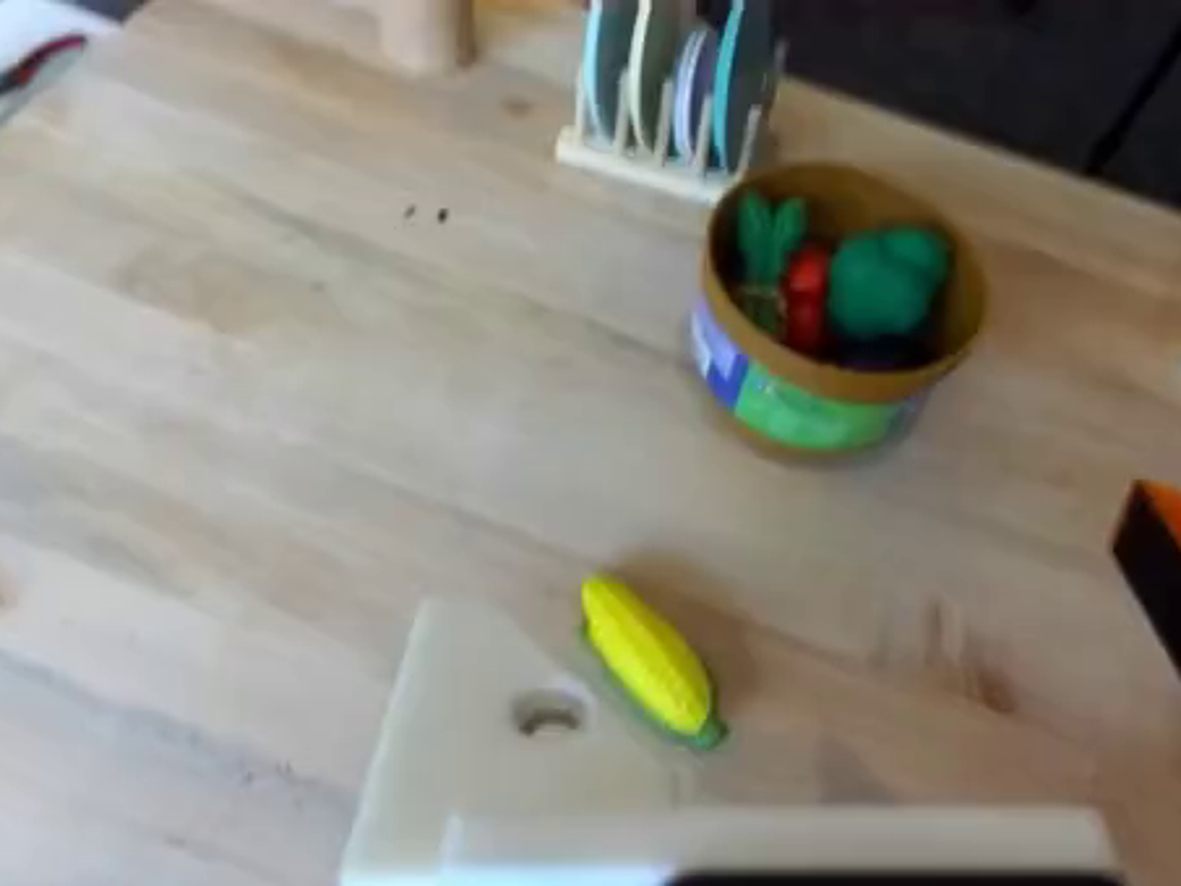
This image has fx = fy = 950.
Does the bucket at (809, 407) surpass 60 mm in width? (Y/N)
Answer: Y
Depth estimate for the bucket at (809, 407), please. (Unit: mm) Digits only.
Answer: 441
